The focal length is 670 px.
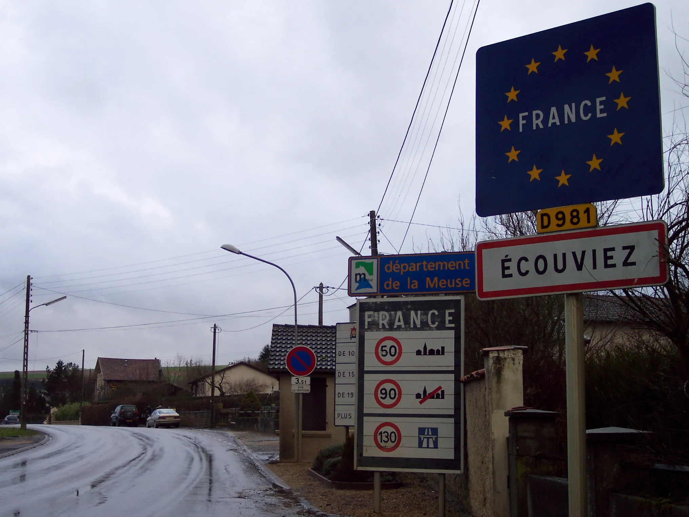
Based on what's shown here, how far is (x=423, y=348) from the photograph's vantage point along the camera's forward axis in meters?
8.29

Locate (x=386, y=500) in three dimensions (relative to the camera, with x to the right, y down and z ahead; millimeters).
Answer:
(649, 3745, 10320)

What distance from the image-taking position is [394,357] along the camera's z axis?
8398 mm

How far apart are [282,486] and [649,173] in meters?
11.2

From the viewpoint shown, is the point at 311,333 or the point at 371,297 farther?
the point at 311,333

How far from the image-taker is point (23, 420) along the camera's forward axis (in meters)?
37.9

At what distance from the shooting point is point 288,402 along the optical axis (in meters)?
19.7

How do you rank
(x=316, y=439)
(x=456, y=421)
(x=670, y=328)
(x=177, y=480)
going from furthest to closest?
(x=316, y=439)
(x=177, y=480)
(x=456, y=421)
(x=670, y=328)

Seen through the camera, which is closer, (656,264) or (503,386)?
(656,264)

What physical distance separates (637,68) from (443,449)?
5670 millimetres

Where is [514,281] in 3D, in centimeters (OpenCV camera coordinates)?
(87, 12, 339)

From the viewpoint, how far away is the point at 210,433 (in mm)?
36688

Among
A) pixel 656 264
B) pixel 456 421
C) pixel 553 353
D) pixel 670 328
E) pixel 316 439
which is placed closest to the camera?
pixel 656 264

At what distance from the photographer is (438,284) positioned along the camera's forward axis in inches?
317

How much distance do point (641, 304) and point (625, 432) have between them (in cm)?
104

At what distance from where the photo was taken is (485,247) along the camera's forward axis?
3500mm

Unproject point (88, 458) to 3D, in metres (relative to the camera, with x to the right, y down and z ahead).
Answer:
(-7.38, 5.76, 19.22)

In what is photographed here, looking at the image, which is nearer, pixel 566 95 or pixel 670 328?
pixel 566 95

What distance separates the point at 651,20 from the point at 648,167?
756 mm

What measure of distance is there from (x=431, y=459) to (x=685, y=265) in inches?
165

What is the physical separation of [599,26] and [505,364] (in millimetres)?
4606

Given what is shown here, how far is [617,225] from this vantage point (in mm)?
3158

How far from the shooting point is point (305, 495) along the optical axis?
11578 mm
